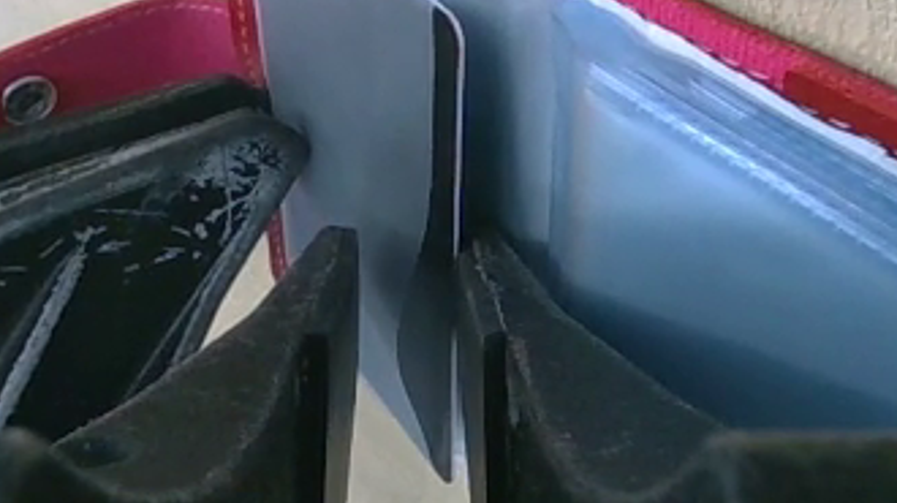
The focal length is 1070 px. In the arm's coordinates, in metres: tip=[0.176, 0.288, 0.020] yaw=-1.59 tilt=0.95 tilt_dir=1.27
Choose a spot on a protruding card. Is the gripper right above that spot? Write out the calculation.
Protruding card: pixel (360, 55)
Spot straight below the gripper: (425, 241)
Error right in the picture ≈ -0.014 m
Error up in the picture ≈ 0.024 m
Picture right, in the arm's axes = (cos(yaw), sin(yaw)) = (cos(-1.59), sin(-1.59)) = (-0.019, -1.000)
Picture up, in the arm's axes = (-sin(yaw), cos(yaw)) = (1.000, -0.019)
Move = error right × picture right + error up × picture up = -0.014 × (-0.019, -1.000) + 0.024 × (1.000, -0.019) = (0.024, 0.014) m
Target = tip + move = (0.176, 0.288) + (0.024, 0.014) = (0.200, 0.302) m
Length of the move = √(0.024² + 0.014²) = 0.028 m
Lined up (within 0.02 m)? 0.028 ≥ 0.02, so no
